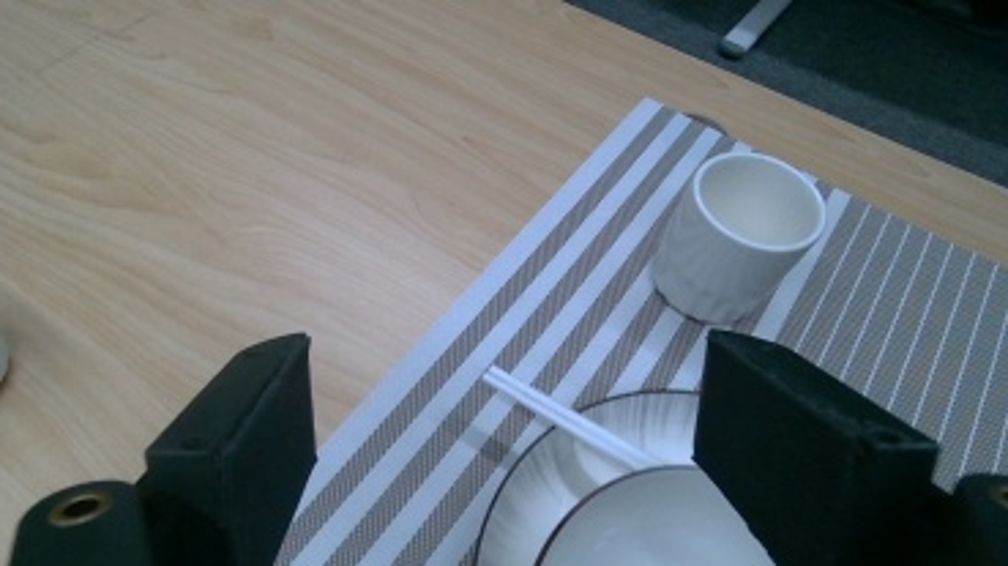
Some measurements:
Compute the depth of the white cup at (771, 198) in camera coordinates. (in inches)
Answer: about 11.9in
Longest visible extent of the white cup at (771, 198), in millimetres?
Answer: about 88mm
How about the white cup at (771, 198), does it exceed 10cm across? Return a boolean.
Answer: false
